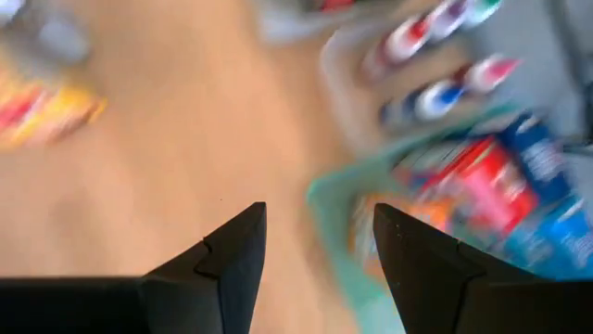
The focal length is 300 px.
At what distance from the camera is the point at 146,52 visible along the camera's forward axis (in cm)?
32.5

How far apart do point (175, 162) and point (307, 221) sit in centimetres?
16.1

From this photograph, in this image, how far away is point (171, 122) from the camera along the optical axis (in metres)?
0.329

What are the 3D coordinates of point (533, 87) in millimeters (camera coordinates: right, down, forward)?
(1086, -353, 1357)

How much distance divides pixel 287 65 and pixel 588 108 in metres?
1.724

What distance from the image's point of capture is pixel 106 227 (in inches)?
12.49

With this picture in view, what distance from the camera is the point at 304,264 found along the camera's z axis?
13.77 inches

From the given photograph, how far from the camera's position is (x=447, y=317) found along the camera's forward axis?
6.4cm

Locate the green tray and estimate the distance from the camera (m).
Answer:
(335,200), 0.356 m

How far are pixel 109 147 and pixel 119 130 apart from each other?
0.021 metres

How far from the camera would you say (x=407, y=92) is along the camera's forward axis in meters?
0.370

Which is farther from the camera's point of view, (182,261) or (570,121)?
(570,121)

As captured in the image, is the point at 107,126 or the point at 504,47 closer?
the point at 107,126

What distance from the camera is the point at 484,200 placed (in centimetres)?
24.6

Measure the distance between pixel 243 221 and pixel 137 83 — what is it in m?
0.302

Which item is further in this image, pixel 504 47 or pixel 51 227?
pixel 504 47

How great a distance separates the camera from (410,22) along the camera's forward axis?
26.7 centimetres

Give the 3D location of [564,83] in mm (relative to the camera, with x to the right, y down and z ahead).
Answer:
(1250, -376, 1381)
